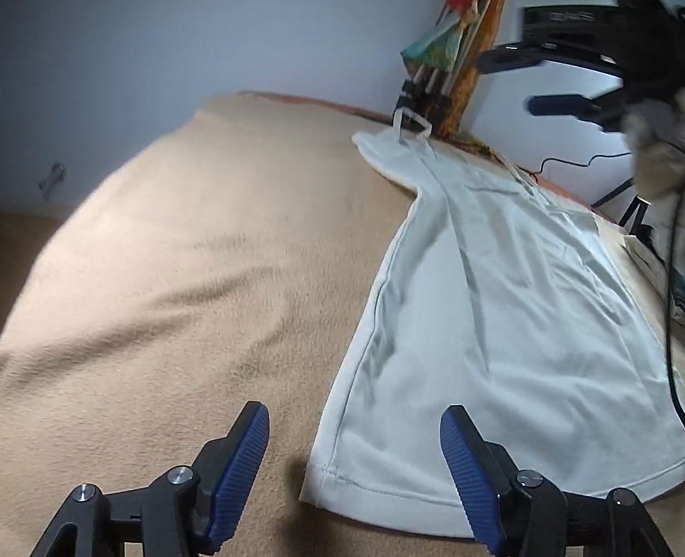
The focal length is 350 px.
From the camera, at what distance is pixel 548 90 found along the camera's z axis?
489 millimetres

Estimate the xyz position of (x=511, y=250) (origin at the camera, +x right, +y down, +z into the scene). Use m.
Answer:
(0.155, -0.029, 0.294)

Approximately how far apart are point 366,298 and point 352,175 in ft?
0.542

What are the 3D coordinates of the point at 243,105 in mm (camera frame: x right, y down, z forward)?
(-142, -253, 447)

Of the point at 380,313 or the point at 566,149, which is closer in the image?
the point at 380,313

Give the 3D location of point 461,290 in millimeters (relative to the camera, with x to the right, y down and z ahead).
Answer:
(81, 7, 228)

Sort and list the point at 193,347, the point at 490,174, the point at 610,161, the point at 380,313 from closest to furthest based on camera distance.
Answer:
1. the point at 193,347
2. the point at 380,313
3. the point at 490,174
4. the point at 610,161

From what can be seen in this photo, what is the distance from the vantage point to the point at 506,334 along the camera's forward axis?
0.691 ft

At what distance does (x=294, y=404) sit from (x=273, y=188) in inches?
7.66

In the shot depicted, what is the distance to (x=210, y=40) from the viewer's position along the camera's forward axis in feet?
1.593

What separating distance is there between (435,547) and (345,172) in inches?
12.39

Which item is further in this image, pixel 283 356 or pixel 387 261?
pixel 387 261

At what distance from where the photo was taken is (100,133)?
59.9cm

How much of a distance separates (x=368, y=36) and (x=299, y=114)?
0.205 meters

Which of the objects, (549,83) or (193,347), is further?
(549,83)

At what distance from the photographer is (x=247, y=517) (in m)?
0.110

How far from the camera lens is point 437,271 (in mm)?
238

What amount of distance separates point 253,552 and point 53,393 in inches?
4.67

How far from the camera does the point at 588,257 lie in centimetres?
34.8

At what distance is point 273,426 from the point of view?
142 millimetres

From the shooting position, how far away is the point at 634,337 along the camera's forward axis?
25.5 cm

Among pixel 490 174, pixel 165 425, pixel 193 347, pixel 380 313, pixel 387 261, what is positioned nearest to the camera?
pixel 165 425

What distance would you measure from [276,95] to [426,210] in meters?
0.415
